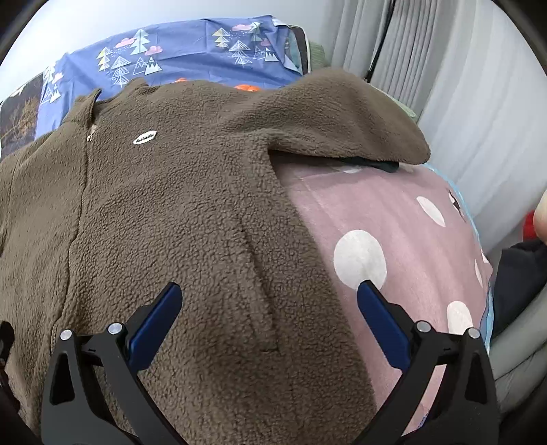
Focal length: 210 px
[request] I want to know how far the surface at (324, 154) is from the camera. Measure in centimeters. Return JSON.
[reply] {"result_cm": 25.5}
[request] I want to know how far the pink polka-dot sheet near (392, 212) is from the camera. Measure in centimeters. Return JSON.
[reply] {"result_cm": 24.6}
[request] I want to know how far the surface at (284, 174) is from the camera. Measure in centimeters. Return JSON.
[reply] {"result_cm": 26.6}
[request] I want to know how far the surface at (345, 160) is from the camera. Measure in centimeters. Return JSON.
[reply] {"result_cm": 30.6}
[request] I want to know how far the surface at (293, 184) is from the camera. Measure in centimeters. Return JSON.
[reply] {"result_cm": 25.8}
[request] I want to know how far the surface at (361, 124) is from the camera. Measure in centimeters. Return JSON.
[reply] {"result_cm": 26.6}
